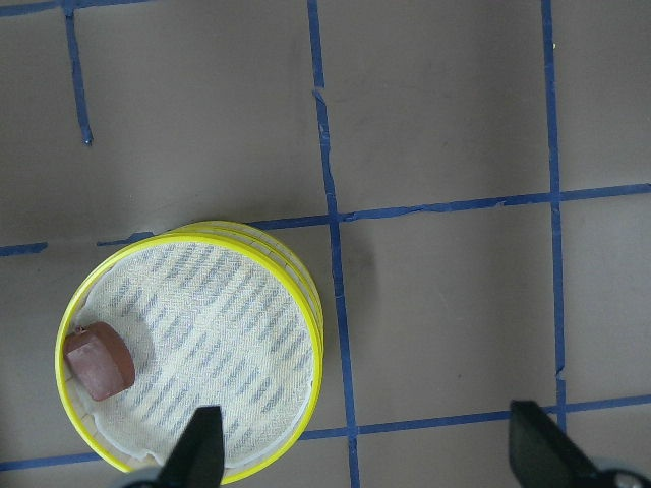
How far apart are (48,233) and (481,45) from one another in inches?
19.15

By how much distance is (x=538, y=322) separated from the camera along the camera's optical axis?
516 mm

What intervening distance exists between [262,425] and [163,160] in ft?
0.92

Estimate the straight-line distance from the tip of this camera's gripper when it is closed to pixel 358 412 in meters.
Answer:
0.39

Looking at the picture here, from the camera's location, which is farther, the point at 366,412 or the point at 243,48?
the point at 366,412

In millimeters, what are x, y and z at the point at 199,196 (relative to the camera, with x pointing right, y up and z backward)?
(-132, 49, -491)

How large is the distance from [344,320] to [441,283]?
11.2 centimetres

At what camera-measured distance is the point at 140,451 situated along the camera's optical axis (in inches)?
16.61

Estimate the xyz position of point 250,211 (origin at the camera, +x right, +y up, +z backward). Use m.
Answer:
(-0.080, 0.034, -0.494)

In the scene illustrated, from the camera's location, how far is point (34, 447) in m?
0.52

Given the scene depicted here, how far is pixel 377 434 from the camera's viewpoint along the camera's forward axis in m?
0.53

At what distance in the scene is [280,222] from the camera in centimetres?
49.6

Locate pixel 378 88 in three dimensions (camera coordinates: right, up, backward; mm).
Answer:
(52, 158, -482)

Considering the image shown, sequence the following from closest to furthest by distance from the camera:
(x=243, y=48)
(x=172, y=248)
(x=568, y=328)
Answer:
(x=172, y=248), (x=243, y=48), (x=568, y=328)

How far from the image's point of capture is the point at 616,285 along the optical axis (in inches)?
20.20

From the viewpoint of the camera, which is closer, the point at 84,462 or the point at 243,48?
the point at 243,48

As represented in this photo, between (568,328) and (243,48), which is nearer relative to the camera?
(243,48)

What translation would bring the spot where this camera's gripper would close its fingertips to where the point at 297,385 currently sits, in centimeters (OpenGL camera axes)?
(-3.9, -6.9, -26.2)

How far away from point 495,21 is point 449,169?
0.504ft

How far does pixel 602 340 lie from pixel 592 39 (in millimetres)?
320

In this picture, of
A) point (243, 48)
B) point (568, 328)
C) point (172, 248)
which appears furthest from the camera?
point (568, 328)

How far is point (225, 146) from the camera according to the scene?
0.48 meters

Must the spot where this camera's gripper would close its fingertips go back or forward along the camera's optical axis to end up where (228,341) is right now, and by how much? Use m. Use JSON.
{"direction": "forward", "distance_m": 0.261}

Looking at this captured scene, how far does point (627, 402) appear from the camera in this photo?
53.0 centimetres

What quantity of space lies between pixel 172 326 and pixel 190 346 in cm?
2.4

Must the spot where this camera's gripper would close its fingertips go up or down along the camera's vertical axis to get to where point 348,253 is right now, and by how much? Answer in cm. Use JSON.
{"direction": "up", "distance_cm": 4.7}

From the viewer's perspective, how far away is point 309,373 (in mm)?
420
